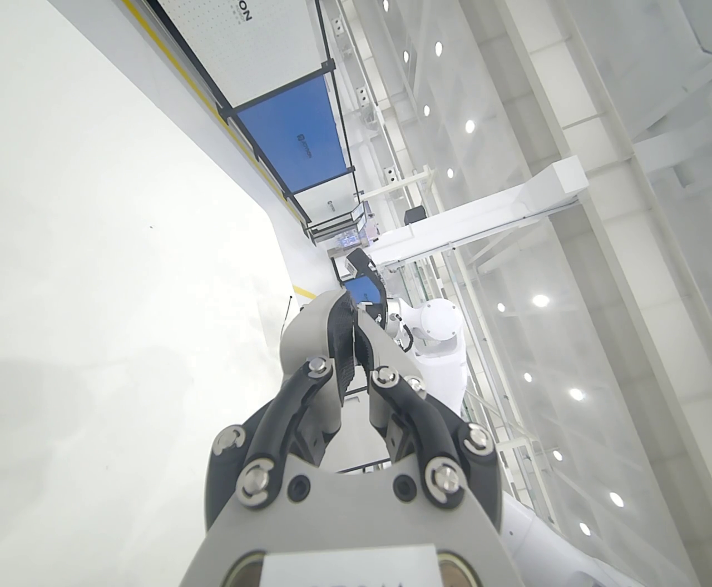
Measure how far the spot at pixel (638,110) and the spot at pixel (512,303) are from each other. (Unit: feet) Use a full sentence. Taking depth into account, the spot at pixel (638,110) and the spot at pixel (512,303) are 8.2 ft apart.
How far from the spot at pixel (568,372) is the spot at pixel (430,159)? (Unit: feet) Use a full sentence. The 3D distance between the spot at pixel (430,159) and the spot at pixel (568,372) comes to 12.6 ft.
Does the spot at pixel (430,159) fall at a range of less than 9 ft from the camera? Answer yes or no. no
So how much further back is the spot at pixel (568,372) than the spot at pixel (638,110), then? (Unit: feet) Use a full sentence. Behind the spot at pixel (638,110), at a greater camera distance, sits the spot at pixel (568,372), by 3.8 ft.
